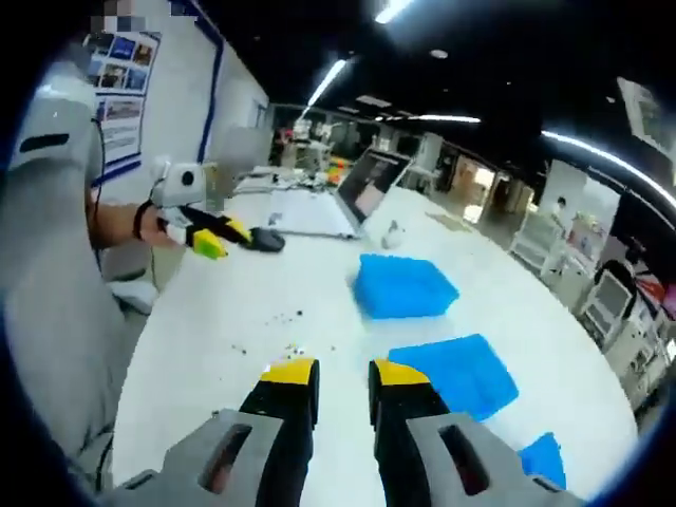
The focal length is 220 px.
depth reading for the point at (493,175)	343 cm
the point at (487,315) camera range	41 cm
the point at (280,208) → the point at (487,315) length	63 cm
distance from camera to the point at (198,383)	18 cm
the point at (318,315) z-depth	33 cm
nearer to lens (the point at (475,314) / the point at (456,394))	The point at (456,394)
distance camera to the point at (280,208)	66 cm
